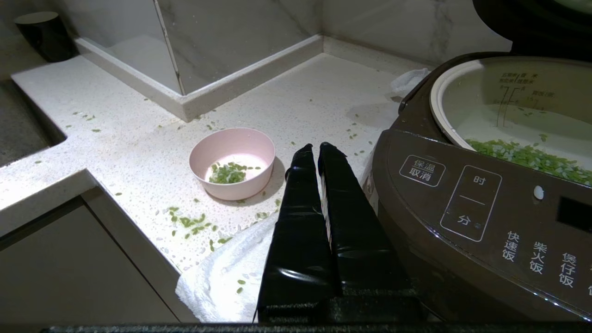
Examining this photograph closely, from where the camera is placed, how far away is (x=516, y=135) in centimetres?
35.5

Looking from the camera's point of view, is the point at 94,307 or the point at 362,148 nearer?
the point at 362,148

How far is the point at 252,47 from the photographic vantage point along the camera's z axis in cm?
59.7

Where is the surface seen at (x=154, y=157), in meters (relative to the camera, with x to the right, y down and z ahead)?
(-0.227, -0.019, 0.473)

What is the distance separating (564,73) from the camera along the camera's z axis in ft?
1.037

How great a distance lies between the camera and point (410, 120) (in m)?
0.266

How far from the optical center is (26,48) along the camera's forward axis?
0.776 metres

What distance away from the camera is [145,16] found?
464 mm

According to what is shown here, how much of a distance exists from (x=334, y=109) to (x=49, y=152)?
1.600 feet

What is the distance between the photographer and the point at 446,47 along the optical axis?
0.577m

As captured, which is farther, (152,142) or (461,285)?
(152,142)

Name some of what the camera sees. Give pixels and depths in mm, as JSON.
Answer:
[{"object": "rice cooker", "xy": [462, 208], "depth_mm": 153}, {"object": "bowl", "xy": [231, 169], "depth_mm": 440}, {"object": "counter", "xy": [139, 138], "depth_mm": 508}]

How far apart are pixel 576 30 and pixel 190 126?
52.5cm

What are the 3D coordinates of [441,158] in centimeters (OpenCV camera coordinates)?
(8.6, -0.6, 17.7)

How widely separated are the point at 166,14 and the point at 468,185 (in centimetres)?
47.2

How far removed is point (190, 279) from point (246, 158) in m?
0.196

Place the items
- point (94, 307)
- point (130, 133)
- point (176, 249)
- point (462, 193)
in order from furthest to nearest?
point (94, 307) > point (130, 133) > point (176, 249) > point (462, 193)

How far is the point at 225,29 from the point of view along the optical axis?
1.753 feet
